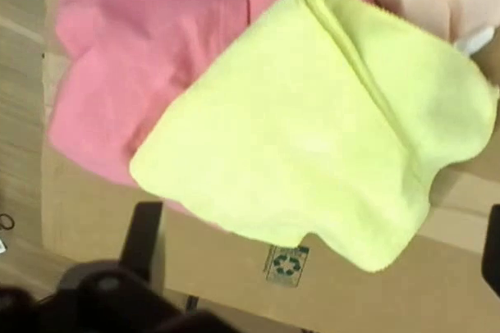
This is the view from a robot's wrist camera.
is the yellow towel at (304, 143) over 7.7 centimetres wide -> Yep
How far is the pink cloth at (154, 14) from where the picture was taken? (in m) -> 0.361
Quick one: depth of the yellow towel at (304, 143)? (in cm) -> 35.9
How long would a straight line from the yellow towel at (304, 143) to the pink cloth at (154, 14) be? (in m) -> 0.118
